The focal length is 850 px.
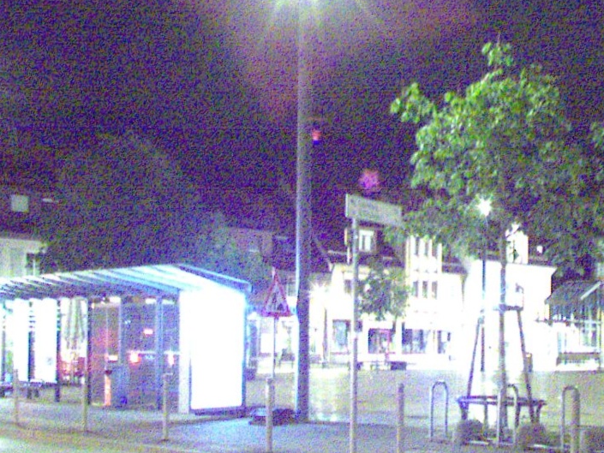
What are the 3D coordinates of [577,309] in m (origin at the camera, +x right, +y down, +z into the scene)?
(14.98, 4.40, 45.86)

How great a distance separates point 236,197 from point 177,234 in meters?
22.5

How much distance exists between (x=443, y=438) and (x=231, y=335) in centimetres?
492

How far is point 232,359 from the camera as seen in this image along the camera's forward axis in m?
14.9

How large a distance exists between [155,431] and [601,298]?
128 ft

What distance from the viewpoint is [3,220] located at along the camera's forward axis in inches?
1644

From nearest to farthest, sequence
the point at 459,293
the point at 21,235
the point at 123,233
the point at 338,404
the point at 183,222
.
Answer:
the point at 338,404 → the point at 123,233 → the point at 183,222 → the point at 21,235 → the point at 459,293

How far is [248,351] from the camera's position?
50.3ft

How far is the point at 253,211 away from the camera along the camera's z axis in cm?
5442

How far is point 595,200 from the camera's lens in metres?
11.2

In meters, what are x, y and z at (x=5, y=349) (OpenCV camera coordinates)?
(-7.27, 2.95, 20.88)

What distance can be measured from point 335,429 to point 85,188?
2144cm

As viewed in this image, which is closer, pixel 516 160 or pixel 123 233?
pixel 516 160

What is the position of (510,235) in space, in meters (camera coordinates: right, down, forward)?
(2.95, 0.14, 12.11)

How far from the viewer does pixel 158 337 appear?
1686 cm

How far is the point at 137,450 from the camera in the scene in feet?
36.5

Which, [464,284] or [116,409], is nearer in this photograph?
[116,409]

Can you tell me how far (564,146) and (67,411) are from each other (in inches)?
437

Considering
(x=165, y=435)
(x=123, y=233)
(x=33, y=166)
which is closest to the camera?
(x=165, y=435)

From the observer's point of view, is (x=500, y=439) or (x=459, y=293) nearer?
(x=500, y=439)

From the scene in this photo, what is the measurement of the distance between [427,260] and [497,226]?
149 feet

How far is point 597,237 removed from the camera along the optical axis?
42.2 feet

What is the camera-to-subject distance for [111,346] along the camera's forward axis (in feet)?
59.2
